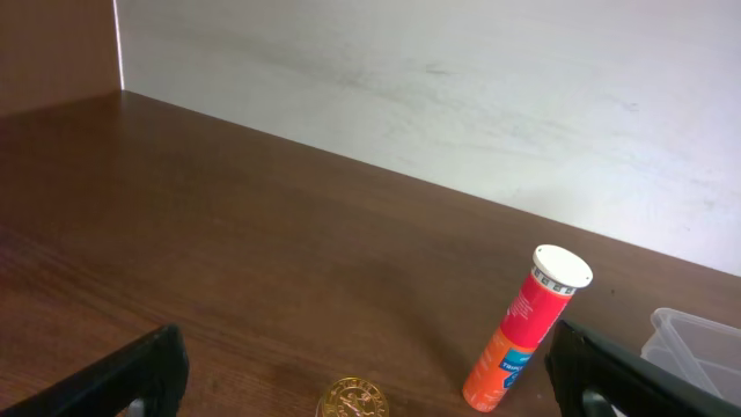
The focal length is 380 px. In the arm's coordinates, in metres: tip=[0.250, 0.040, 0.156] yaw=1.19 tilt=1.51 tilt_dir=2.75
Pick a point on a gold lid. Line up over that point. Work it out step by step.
Gold lid: pixel (353, 399)
Where the gripper would land: below the picture
Offset right in the picture ≈ 0.029 m
Offset up in the picture ≈ 0.095 m
Picture right, in the arm's axes = (cos(yaw), sin(yaw)) = (cos(1.19), sin(1.19)) = (0.372, 0.928)
Picture up, in the arm's axes = (-sin(yaw), cos(yaw)) = (-0.928, 0.372)
Move = offset right * picture right + offset up * picture up = 0.029 * (0.372, 0.928) + 0.095 * (-0.928, 0.372) = (-0.077, 0.062) m
Target = tip + move = (0.250, 0.040) + (-0.077, 0.062) = (0.173, 0.102) m
Length of the move = sqrt((-0.077)^2 + 0.062^2) = 0.099 m
Already lined up (within 0.02 m)? 0.099 >= 0.02, so no
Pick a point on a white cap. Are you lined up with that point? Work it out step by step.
White cap: pixel (562, 265)
Where the gripper would land: below the picture
Offset right in the picture ≈ 0.120 m
Offset up in the picture ≈ 0.104 m
Picture right, in the arm's axes = (cos(yaw), sin(yaw)) = (cos(1.19), sin(1.19)) = (0.372, 0.928)
Picture up, in the arm's axes = (-sin(yaw), cos(yaw)) = (-0.928, 0.372)
Move = offset right * picture right + offset up * picture up = 0.120 * (0.372, 0.928) + 0.104 * (-0.928, 0.372) = (-0.052, 0.150) m
Target = tip + move = (0.250, 0.040) + (-0.052, 0.150) = (0.198, 0.190) m
Length of the move = sqrt((-0.052)^2 + 0.150^2) = 0.159 m
Lined up (within 0.02 m)? 0.159 >= 0.02, so no
